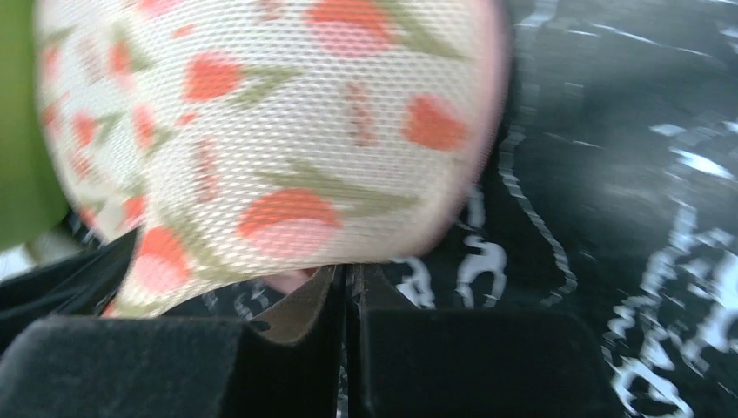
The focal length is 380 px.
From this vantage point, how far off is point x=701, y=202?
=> 5.1 inches
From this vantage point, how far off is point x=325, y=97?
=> 4.9 inches
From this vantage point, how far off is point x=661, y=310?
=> 5.7 inches
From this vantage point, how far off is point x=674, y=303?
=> 5.6 inches
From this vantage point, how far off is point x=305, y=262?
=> 4.7 inches
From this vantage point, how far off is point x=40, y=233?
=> 13.4 inches
